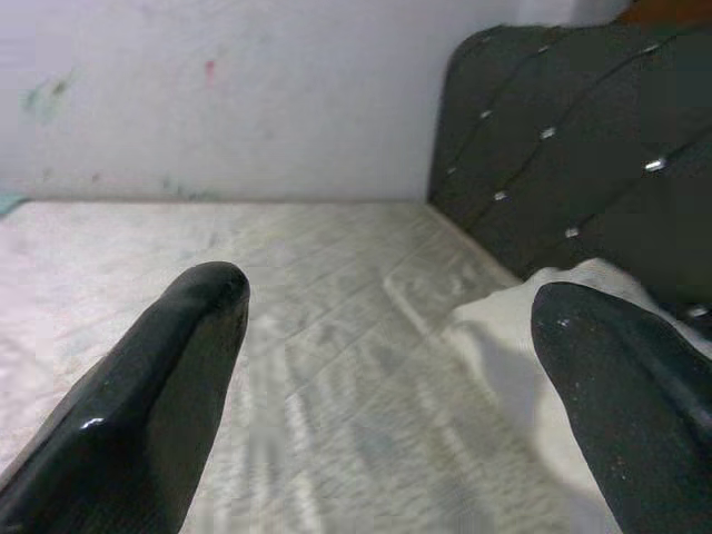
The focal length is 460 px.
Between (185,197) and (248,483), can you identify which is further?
(185,197)

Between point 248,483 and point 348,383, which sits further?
point 348,383

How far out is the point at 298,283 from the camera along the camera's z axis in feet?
3.22

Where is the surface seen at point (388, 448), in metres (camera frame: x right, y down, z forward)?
(0.037, 0.246, 0.607)

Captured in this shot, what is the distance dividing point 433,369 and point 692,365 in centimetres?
72.5

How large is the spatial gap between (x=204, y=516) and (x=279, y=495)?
0.09 m

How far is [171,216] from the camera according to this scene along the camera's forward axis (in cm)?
124.3

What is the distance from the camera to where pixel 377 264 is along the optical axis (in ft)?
3.62

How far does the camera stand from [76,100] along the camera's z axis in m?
1.19

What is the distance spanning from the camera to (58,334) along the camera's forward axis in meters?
0.75

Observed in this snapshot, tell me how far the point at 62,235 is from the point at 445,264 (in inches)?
36.49

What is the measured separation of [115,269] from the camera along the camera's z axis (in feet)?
3.15

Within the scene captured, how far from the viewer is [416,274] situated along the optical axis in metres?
1.07

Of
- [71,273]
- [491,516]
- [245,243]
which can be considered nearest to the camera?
[491,516]

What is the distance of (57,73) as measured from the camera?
3.798 ft

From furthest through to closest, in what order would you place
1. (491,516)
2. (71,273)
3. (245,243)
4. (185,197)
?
1. (185,197)
2. (245,243)
3. (71,273)
4. (491,516)

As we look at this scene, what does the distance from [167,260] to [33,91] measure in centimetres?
61.6

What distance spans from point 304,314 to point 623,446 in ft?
2.69

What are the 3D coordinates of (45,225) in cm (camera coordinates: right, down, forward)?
(-78.0, -10.0, 111.3)

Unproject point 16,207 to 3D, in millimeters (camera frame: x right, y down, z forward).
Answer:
(-910, -154, 1191)

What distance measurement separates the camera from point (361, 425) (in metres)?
0.64

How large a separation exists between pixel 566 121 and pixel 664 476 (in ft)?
3.24
